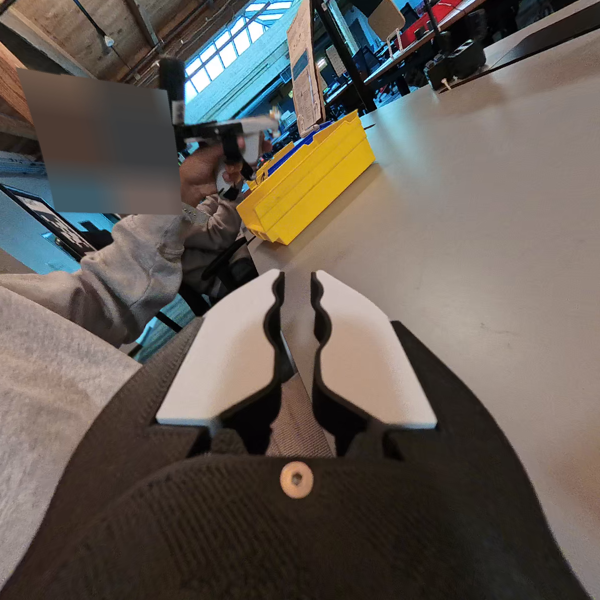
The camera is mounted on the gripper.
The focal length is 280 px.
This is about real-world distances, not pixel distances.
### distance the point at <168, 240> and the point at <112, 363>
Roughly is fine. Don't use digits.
twenty-two centimetres

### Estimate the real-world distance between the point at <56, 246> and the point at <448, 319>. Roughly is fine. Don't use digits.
five hundred twenty-six centimetres

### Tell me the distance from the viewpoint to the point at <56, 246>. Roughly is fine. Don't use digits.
three hundred ninety-four centimetres

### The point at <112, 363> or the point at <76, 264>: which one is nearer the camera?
the point at <112, 363>

